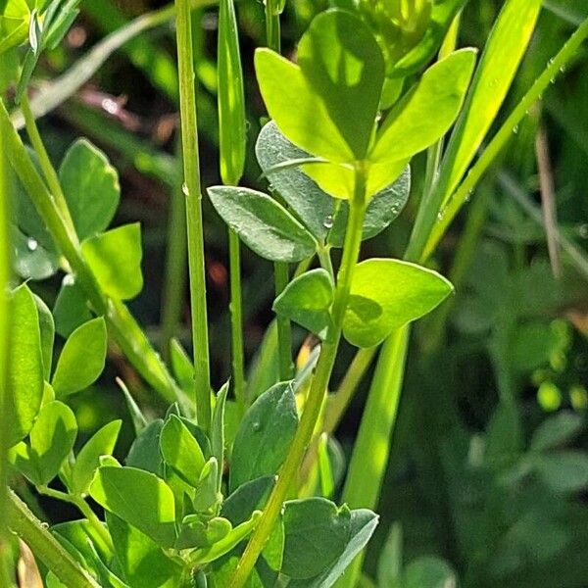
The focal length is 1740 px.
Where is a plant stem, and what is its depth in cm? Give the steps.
Position in the image: (315, 387)
Edges: (241, 587), (365, 167)
Apparent size = sqrt((365 - 241)^2 + (587 - 167)^2) = 438 px
Real size ≈ 4.9 cm
Distance from the camera = focal length * real size / apparent size = 1740 * 4.9 / 438 = 19.5 cm
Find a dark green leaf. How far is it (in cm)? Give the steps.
Position in the image: (263, 223)
Edges: (209, 188), (310, 256)
Apparent size = sqrt((310 - 209)^2 + (256 - 188)^2) = 122 px
Real size ≈ 1.4 cm
Distance from the camera = focal length * real size / apparent size = 1740 * 1.4 / 122 = 20.0 cm
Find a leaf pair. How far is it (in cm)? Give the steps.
Position in the image: (355, 102)
Edges: (259, 80), (451, 123)
Apparent size = sqrt((451 - 259)^2 + (123 - 80)^2) = 197 px
Real size ≈ 2.0 cm
Distance from the camera = focal length * real size / apparent size = 1740 * 2.0 / 197 = 17.7 cm
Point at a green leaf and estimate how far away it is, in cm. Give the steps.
Position in the image: (24, 363)
Edges: (20, 439), (24, 284)
Apparent size = sqrt((24 - 20)^2 + (439 - 284)^2) = 155 px
Real size ≈ 1.8 cm
Distance from the camera = focal length * real size / apparent size = 1740 * 1.8 / 155 = 20.2 cm
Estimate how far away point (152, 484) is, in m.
0.20
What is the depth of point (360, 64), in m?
0.18
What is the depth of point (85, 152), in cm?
27.2
